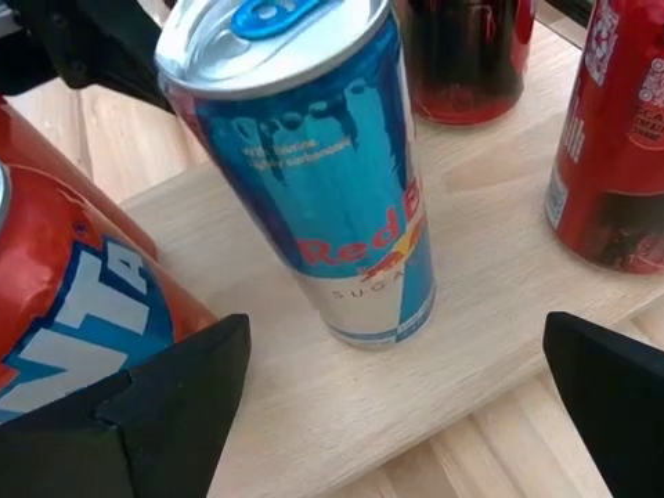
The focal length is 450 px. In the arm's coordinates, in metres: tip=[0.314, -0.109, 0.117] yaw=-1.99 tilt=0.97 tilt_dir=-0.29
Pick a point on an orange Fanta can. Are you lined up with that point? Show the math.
Orange Fanta can: pixel (17, 289)
Where the gripper would land, going straight down: (426, 417)
Offset right in the picture ≈ -0.077 m
Offset up in the picture ≈ 0.000 m
Picture right, in the arm's axes = (cos(yaw), sin(yaw)) = (cos(-1.99), sin(-1.99)) = (-0.407, -0.913)
Picture up, in the arm's axes = (-sin(yaw), cos(yaw)) = (0.913, -0.407)
Move = offset right · picture right + offset up · picture up = -0.077 · (-0.407, -0.913) + 0.000 · (0.913, -0.407) = (0.031, 0.070) m
Target = tip + move = (0.314, -0.109) + (0.031, 0.070) = (0.345, -0.039) m
Length of the move = √(0.031² + 0.070²) = 0.077 m
Lined up (within 0.02 m)? 0.077 ≥ 0.02, so no
